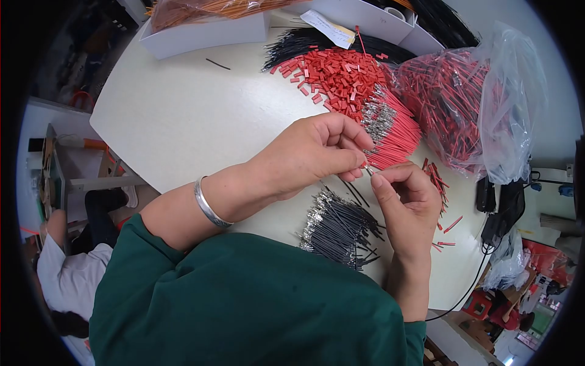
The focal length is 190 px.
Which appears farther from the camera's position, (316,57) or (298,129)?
(316,57)

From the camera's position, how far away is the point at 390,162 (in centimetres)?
26.6

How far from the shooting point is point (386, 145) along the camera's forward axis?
0.829 ft

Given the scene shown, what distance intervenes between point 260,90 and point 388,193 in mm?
221

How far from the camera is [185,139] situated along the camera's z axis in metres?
0.238

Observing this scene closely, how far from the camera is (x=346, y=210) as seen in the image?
0.829ft

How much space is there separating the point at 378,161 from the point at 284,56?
0.216 metres

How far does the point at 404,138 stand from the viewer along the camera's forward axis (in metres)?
0.246

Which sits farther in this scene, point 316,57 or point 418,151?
point 418,151

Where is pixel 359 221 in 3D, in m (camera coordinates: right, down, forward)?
(0.080, 0.056, 0.252)

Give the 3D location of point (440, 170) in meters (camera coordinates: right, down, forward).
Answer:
(0.256, -0.021, 0.279)

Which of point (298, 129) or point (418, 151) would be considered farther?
point (418, 151)

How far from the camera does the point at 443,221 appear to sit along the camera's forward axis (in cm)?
28.5

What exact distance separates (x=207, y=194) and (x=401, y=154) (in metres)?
0.272

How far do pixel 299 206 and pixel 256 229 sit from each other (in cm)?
7.0

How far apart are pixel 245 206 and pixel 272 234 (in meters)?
0.092

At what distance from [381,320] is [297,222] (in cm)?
18.2

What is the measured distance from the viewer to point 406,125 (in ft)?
0.781

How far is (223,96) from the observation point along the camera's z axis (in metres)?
0.241

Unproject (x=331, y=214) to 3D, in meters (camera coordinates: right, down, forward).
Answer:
(0.039, 0.044, 0.247)

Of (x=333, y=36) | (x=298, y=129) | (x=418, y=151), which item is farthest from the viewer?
(x=418, y=151)

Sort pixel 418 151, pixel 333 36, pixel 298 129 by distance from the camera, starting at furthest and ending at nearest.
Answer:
pixel 418 151
pixel 333 36
pixel 298 129

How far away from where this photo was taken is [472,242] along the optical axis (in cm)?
30.6
